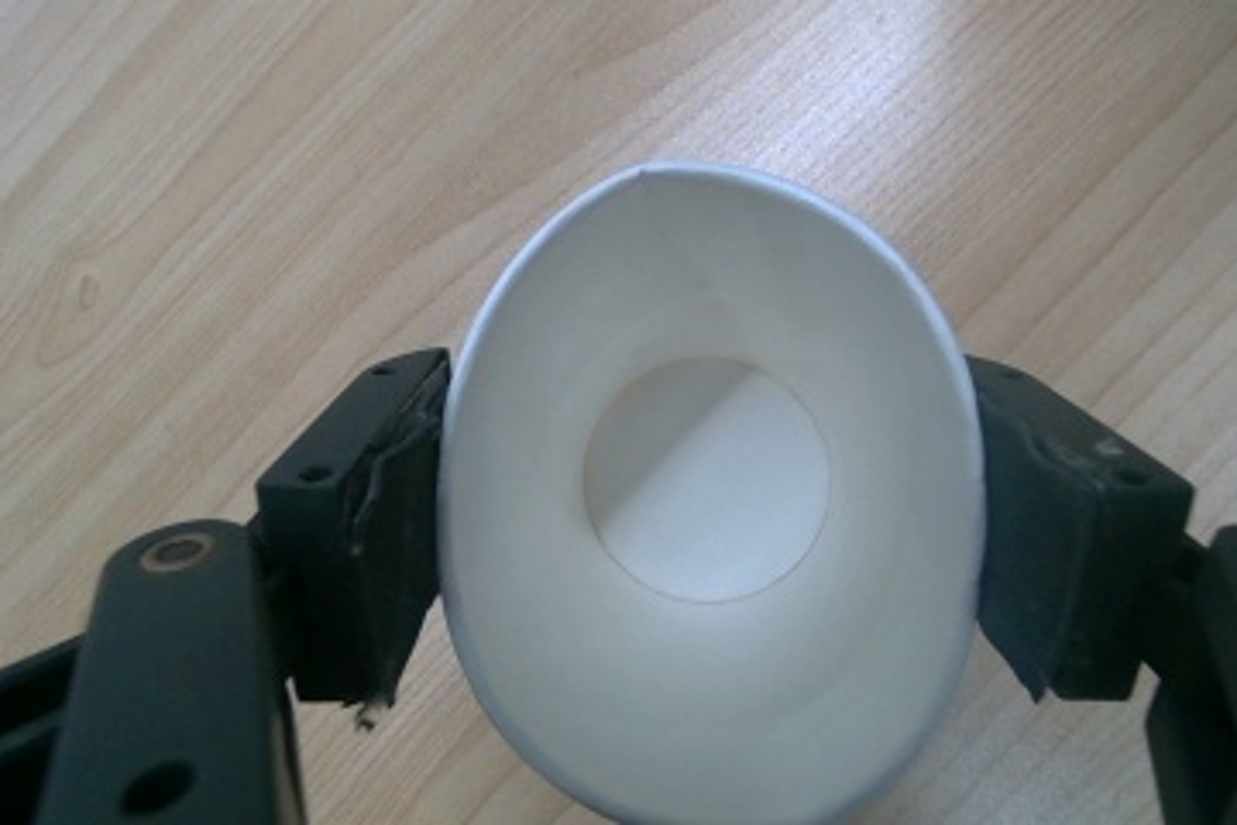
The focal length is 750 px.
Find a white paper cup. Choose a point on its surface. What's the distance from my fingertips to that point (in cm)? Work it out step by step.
Where the fingertips would meet: at (709, 426), depth ~ 11.2 cm
White paper cup: at (726, 541), depth ~ 14.7 cm
Forward = object depth - fingertip depth = 14.7 - 11.2 = 3.5 cm
Right of the fingertips ~ 0.7 cm
Down from the fingertips ~ 2.3 cm
Straight-line distance = sqrt(forward**2 + right**2 + down**2) = sqrt(3.5**2 + 0.7**2 + 2.3**2) = 4.2 cm
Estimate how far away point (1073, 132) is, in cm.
16.0
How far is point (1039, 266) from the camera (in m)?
0.159
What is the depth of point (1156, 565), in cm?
7.0
